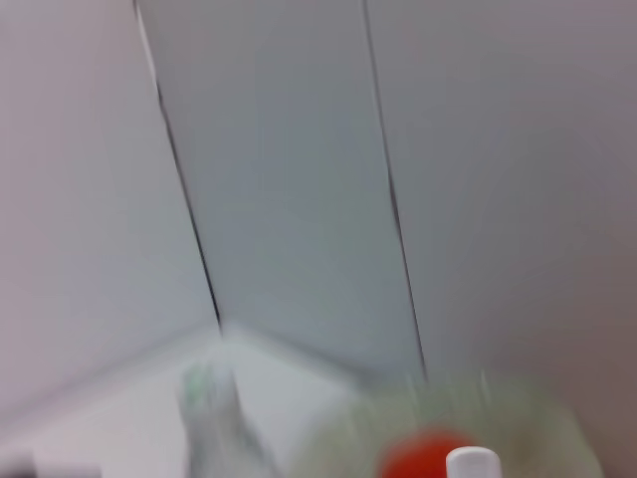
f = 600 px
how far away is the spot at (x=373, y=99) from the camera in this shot The spot at (x=373, y=99) sits about 52.8 centimetres away.
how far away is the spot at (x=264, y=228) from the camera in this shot The spot at (x=264, y=228) sits about 74.0 centimetres away.
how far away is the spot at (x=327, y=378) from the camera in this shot The spot at (x=327, y=378) sits about 68.5 centimetres away.
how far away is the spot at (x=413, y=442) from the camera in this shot The spot at (x=413, y=442) sits about 43.1 centimetres away.
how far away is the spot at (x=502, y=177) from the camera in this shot The spot at (x=502, y=177) sits about 45.4 centimetres away.
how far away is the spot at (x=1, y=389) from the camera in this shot The spot at (x=1, y=389) sits about 74.4 centimetres away.
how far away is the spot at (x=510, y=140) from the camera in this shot Roughly 43.8 centimetres from the viewpoint.
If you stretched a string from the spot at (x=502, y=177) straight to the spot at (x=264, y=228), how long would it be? It comes to 35.5 centimetres.
